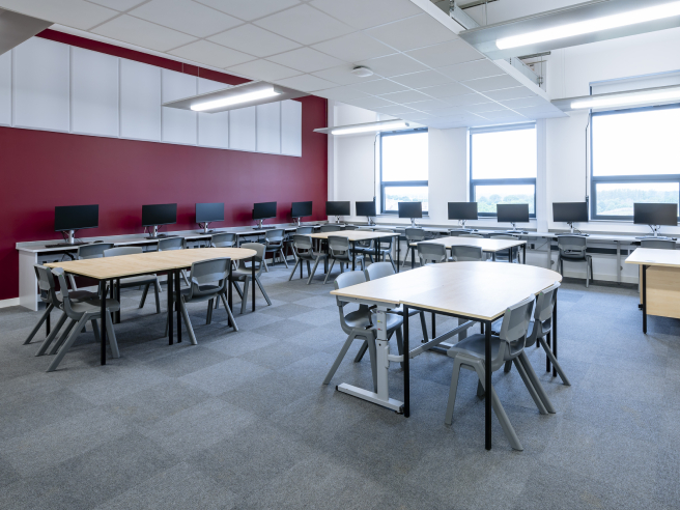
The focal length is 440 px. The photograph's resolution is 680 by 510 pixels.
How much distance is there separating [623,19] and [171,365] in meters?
4.46

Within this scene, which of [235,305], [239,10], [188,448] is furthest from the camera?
[235,305]

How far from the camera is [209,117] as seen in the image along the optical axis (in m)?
7.49

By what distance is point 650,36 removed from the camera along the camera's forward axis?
600 cm

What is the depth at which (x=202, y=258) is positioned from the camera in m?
4.37

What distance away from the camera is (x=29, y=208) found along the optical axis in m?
5.64

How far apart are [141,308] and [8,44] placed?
2907 millimetres

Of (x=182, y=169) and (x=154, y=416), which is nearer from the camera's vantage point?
(x=154, y=416)

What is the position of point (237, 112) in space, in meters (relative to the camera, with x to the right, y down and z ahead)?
(-1.83, -2.57, 7.93)

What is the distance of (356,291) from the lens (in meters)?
2.75

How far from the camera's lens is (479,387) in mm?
2723

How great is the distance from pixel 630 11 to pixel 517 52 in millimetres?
996

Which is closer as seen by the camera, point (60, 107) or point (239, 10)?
point (239, 10)

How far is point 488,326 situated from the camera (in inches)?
84.3

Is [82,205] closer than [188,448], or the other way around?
[188,448]

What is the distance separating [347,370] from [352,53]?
2839mm

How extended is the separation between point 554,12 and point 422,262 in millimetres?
3346

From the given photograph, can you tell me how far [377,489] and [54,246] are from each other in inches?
210

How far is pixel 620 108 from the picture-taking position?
644 cm

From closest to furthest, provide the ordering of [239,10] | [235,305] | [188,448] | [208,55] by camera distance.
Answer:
[188,448] < [239,10] < [208,55] < [235,305]

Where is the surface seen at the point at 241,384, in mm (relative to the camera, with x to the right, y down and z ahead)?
(-678, 888, 3022)

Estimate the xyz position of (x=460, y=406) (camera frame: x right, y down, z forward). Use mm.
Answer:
(729, 915, 2597)

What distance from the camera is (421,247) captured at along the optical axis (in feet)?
18.2
